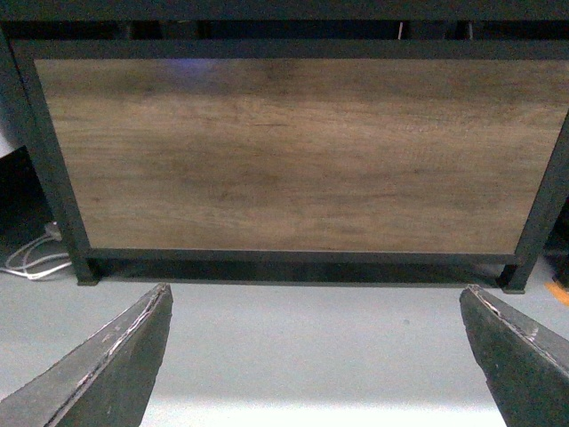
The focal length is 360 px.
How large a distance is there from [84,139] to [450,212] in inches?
29.06

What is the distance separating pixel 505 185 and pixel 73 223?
90.8cm

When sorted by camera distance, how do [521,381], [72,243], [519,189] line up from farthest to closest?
1. [72,243]
2. [519,189]
3. [521,381]

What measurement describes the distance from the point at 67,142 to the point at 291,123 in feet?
1.41

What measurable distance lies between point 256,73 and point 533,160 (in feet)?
1.78

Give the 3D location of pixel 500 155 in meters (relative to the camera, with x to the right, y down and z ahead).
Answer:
(0.410, -0.118, 0.662)

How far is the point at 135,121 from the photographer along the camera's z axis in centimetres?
64.4

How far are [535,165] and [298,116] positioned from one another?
46.5 centimetres

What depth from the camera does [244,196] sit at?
720 millimetres

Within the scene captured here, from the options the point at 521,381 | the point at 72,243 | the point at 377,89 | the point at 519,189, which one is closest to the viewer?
the point at 521,381

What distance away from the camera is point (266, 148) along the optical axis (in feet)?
2.17

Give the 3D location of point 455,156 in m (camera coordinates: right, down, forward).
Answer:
(0.324, -0.117, 0.665)

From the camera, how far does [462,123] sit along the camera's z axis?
63.2 cm

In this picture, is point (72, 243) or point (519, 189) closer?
point (519, 189)

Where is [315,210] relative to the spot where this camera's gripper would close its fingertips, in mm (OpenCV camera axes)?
(57, -38, 634)

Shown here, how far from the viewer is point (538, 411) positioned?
7.3cm

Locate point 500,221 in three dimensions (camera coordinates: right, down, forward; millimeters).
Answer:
(457, 8, 739)

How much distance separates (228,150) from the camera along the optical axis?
26.30 inches

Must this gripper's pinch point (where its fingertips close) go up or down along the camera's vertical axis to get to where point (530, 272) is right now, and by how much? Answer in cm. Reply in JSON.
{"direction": "down", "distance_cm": 10.4}

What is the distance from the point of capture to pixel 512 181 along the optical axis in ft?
2.26

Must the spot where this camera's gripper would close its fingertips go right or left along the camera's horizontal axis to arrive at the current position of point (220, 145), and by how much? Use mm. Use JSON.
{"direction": "left", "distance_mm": 125}

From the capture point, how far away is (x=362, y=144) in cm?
65.6

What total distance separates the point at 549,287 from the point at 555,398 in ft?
3.25

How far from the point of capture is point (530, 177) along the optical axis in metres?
0.68

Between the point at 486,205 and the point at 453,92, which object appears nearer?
the point at 453,92

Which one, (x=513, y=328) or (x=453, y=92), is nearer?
(x=513, y=328)

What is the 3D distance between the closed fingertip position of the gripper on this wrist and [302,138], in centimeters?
57.7
